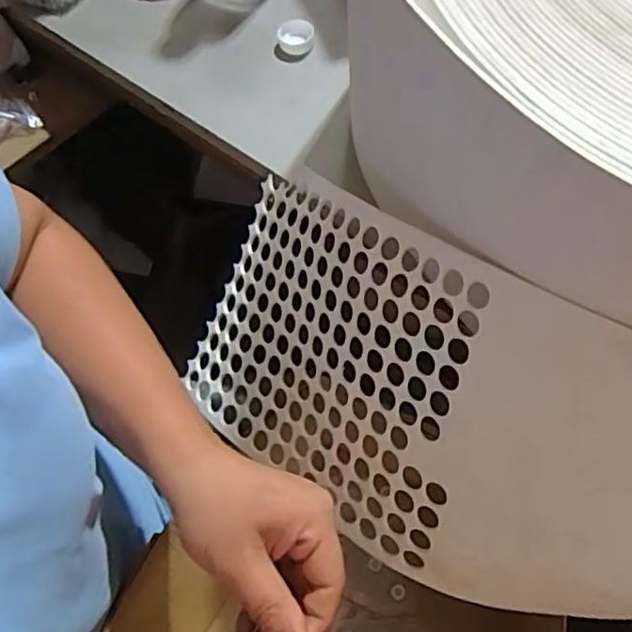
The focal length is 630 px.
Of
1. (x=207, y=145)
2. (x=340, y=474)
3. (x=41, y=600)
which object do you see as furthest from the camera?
(x=207, y=145)

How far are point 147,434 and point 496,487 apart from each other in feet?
0.630

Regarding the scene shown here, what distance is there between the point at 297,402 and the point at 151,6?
41.8 cm

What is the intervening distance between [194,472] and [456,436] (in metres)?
0.143

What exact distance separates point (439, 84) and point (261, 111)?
27.3 centimetres

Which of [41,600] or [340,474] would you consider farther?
[340,474]

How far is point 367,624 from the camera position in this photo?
47.5cm

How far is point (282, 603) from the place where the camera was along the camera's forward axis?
32.1 cm

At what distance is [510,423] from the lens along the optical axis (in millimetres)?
331

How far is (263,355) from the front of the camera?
1.531ft

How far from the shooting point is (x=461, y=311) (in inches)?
13.30

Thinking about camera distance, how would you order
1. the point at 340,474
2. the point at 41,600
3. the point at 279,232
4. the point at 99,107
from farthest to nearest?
1. the point at 99,107
2. the point at 279,232
3. the point at 340,474
4. the point at 41,600

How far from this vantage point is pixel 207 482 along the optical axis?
334 millimetres

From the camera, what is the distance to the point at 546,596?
36.1 centimetres

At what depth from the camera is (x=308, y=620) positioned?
321 mm

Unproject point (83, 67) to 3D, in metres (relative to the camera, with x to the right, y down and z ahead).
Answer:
(-0.228, -0.247, 0.628)

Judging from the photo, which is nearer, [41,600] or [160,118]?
[41,600]

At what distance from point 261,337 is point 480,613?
0.845ft

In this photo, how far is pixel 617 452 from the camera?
30.1cm

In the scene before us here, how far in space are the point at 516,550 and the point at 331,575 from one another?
0.106 meters

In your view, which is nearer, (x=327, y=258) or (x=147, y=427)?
(x=147, y=427)

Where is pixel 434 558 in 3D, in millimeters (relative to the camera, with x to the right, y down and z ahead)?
(71, 143, 378)

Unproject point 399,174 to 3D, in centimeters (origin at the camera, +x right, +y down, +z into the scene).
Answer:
(5.3, -8.9, 38.8)
